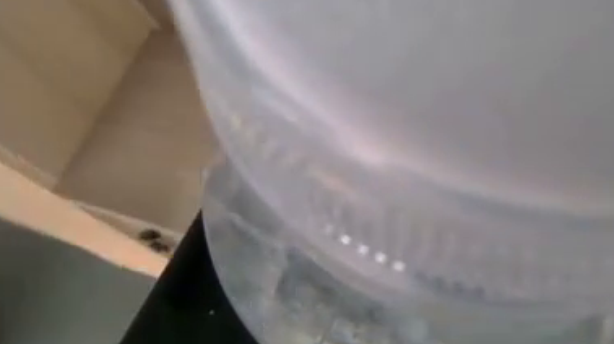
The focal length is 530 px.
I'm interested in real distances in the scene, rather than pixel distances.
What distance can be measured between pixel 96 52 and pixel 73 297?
1.031 meters

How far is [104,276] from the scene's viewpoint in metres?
1.663

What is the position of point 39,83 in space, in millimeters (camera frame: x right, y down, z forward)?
(-394, -132, 820)

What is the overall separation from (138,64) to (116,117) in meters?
0.105

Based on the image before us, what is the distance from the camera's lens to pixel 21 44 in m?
0.786

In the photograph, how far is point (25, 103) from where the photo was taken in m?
0.806

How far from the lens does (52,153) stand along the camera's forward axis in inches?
33.88

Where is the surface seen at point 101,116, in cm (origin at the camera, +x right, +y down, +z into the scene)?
(-33.1, -9.2, 89.3)

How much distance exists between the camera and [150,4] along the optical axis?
3.053 ft

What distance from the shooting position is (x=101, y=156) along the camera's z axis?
848mm

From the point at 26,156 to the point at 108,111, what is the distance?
0.453ft

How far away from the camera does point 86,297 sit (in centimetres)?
164.4

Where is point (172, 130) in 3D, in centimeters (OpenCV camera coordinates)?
(-19.6, -6.3, 81.0)

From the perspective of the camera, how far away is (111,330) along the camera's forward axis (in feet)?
5.135

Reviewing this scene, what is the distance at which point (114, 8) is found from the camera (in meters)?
0.880
